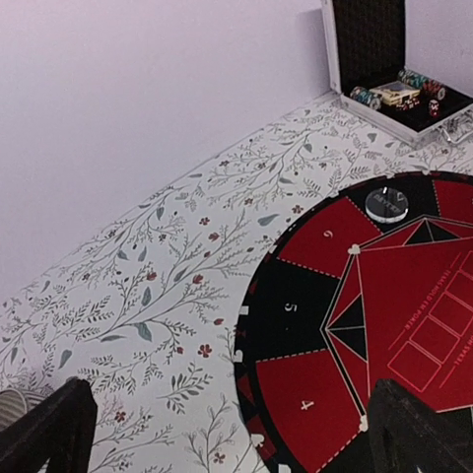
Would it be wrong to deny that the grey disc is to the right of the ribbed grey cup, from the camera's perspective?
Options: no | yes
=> yes
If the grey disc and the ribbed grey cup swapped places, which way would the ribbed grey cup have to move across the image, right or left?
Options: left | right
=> right
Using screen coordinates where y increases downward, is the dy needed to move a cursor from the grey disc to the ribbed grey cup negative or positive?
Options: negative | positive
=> positive
